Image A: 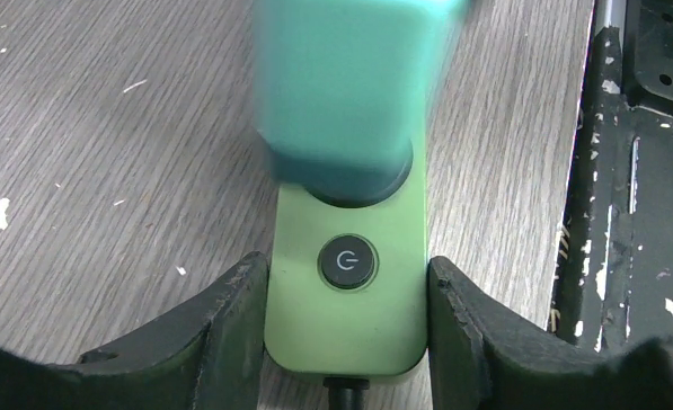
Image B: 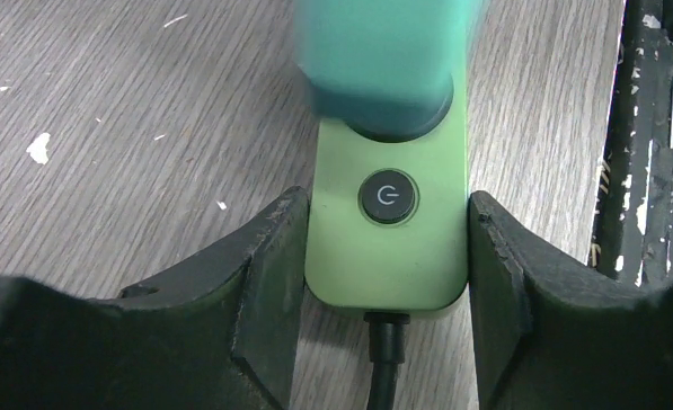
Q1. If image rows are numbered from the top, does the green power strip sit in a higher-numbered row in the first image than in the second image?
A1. yes

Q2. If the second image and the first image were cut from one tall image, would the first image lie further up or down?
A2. up

